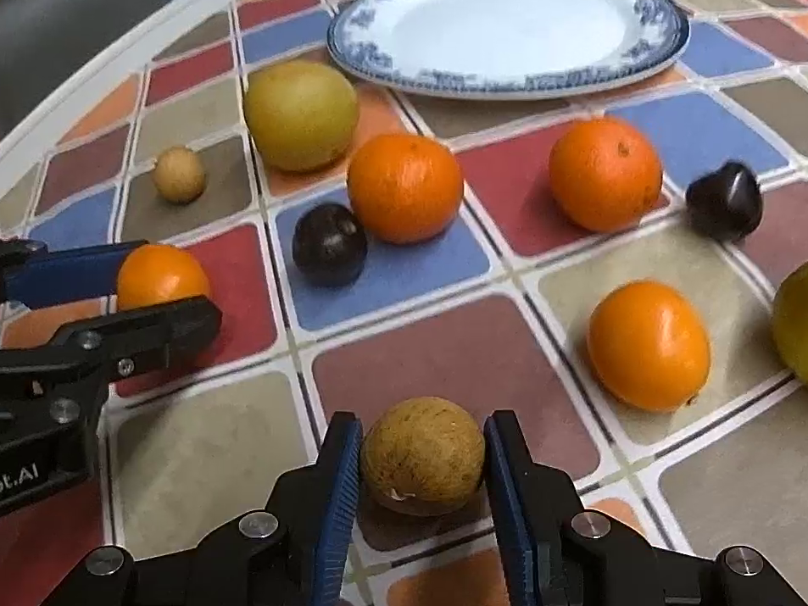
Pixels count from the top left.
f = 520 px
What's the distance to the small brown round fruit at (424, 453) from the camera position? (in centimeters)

10.5

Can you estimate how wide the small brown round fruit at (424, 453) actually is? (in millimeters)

27

